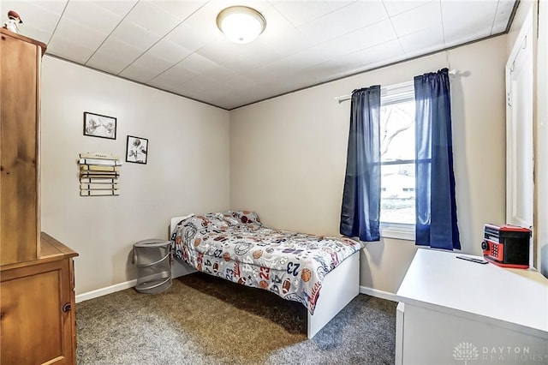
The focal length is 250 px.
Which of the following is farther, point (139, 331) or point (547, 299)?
point (139, 331)

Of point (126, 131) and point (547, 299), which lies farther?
point (126, 131)

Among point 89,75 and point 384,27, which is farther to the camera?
point 89,75

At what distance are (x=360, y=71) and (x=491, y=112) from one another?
4.22 ft

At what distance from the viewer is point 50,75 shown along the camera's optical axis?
2.45 metres

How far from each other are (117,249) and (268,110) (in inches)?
104

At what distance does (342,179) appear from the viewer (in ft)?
9.68

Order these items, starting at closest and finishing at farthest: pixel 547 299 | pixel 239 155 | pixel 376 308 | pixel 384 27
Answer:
pixel 547 299 → pixel 384 27 → pixel 376 308 → pixel 239 155

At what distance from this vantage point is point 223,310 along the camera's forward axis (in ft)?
7.98

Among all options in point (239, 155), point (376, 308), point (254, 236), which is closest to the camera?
point (376, 308)

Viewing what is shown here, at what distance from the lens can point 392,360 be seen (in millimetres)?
1716

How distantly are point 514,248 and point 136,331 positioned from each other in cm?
271

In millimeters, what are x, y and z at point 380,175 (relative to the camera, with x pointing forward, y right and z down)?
(2641, 1116, -76)

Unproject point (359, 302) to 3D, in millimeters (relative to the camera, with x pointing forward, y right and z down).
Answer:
(2576, 870, 1228)

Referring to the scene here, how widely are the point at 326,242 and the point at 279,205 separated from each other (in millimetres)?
1107

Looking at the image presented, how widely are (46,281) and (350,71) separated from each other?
3.09m

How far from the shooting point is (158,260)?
3.04m

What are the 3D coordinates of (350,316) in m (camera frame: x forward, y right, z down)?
(2.31, 0.70, 1.22)

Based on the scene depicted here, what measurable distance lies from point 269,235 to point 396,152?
1703 mm

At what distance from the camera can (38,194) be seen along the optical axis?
1300mm

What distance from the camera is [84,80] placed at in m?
2.67

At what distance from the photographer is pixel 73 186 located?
259cm

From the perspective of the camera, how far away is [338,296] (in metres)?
2.35
